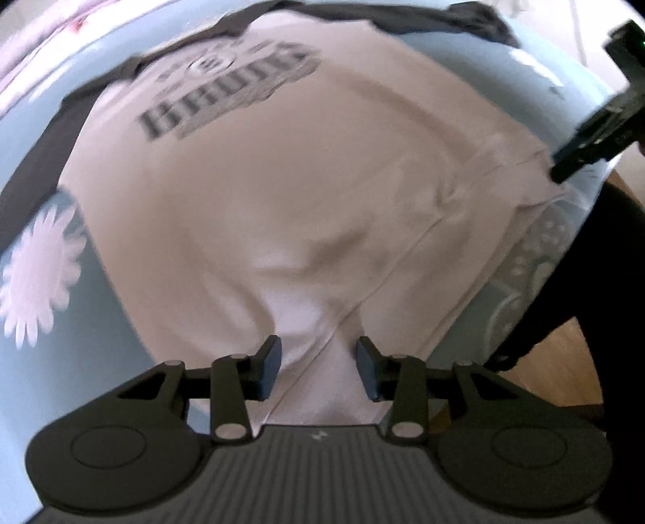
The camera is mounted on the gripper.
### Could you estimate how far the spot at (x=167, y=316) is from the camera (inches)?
I'd say 7.1 inches.

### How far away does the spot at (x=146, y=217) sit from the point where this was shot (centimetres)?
About 20.7 centimetres.

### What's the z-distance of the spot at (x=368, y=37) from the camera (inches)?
Around 12.0 inches.

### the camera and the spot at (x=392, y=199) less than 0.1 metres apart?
no

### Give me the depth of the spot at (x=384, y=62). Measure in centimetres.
Roughly 28.5 centimetres.

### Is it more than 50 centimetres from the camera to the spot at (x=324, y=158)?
no

